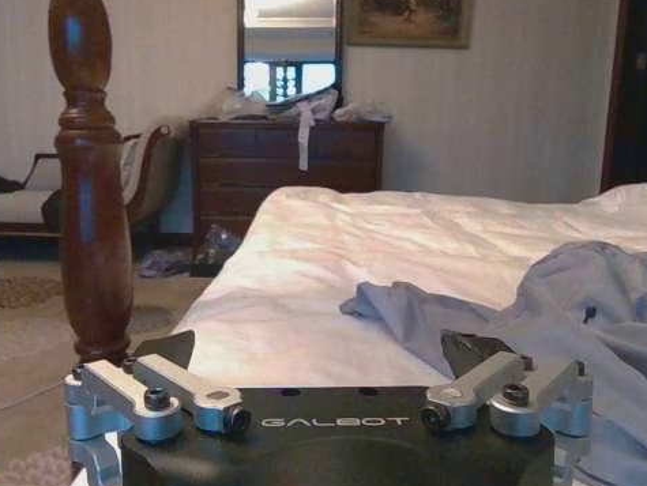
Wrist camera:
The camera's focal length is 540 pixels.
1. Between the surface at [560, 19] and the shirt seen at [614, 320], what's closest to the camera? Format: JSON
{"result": "shirt seen at [614, 320]"}
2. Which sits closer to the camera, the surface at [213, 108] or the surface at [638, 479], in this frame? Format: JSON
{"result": "surface at [638, 479]"}
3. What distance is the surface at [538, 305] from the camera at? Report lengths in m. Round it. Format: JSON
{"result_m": 0.5}
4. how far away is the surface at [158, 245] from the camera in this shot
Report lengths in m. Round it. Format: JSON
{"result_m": 3.7}
